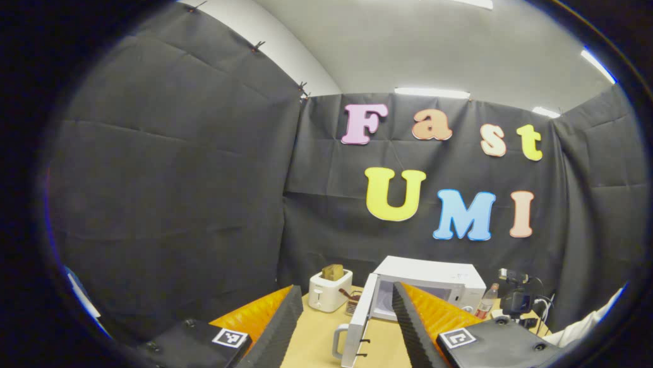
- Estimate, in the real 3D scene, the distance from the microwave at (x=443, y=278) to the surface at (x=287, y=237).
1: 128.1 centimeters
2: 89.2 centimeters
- 2
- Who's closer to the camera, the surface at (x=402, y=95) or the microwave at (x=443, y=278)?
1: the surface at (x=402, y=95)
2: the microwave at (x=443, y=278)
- 2
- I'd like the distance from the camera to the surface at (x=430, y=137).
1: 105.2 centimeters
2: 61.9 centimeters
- 1
